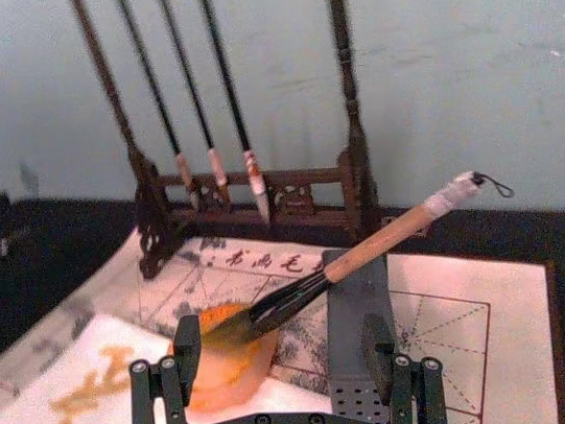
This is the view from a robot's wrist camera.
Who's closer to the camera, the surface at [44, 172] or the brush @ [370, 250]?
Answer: The brush @ [370, 250]
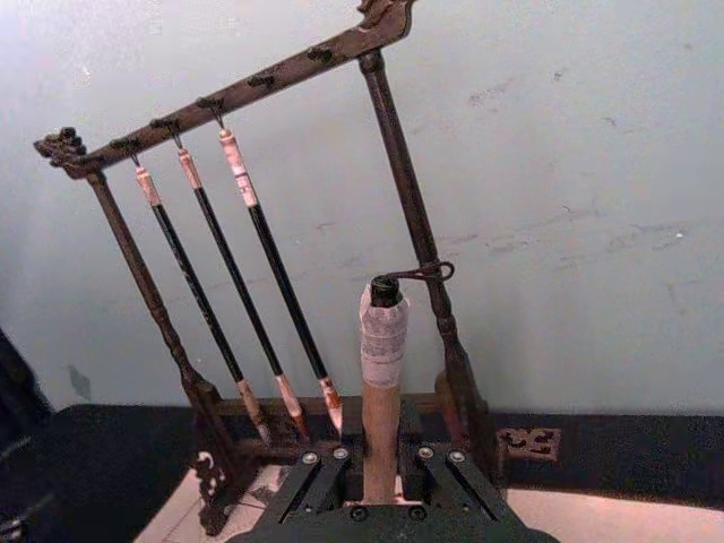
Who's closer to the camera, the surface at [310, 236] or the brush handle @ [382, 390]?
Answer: The brush handle @ [382, 390]
